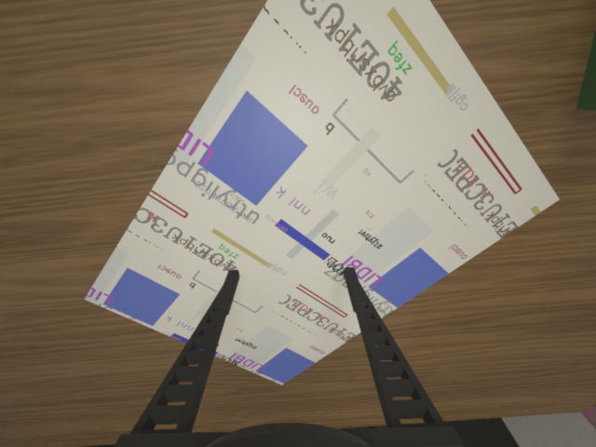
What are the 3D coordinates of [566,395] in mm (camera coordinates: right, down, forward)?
(329, 210, 296)

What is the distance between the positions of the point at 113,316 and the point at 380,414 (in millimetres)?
330

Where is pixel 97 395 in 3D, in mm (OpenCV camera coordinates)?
(-227, 194, 273)

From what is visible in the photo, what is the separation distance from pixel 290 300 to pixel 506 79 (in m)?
0.199

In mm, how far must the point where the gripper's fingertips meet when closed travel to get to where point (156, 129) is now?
121

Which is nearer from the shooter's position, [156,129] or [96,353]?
[156,129]

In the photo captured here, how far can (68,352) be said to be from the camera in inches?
9.22

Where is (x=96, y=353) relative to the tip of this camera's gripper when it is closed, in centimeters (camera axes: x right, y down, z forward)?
(-19.2, 9.2, 6.3)

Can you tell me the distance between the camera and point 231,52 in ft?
0.393

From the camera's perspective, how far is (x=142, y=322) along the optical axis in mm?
215

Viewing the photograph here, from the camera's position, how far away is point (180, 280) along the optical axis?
192 mm

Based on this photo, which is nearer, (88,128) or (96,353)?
(88,128)

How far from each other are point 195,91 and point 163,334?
21.0 cm

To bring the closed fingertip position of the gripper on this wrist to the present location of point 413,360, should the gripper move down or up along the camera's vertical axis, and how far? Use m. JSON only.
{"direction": "down", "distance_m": 0.109}

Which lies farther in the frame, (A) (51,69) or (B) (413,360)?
(B) (413,360)

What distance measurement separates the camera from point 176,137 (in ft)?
0.456

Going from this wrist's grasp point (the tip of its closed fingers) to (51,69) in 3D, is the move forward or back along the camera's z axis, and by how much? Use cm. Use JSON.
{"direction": "back", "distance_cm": 5.1}

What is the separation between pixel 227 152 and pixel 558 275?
27.4 centimetres

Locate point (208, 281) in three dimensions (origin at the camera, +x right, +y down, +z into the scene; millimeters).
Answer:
(-72, 46, 193)

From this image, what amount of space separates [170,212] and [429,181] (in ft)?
0.561

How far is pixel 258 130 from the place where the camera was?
0.138 metres

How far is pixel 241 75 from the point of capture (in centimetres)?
12.5

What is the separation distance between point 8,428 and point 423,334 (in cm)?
51.8

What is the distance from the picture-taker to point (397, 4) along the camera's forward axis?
0.367ft

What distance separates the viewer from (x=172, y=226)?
16.8 cm
